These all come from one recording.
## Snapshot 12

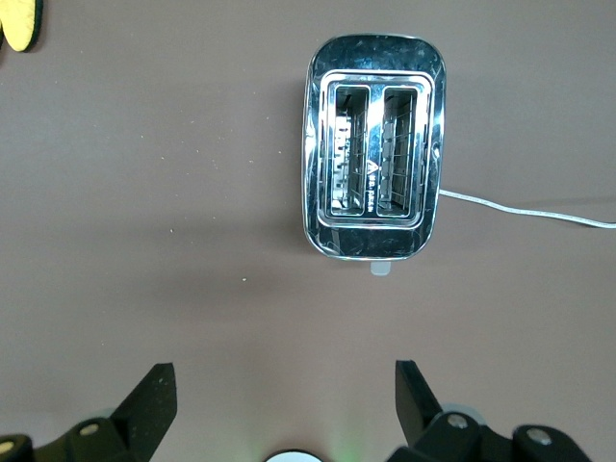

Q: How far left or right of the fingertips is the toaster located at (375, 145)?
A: right 3 inches
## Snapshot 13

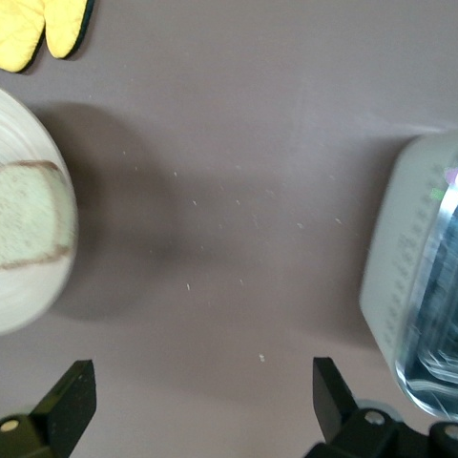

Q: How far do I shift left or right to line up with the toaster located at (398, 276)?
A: right 7 inches
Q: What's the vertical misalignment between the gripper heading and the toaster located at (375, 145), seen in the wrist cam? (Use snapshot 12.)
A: up 5 inches
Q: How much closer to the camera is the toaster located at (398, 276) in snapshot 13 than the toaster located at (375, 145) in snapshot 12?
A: 3 inches
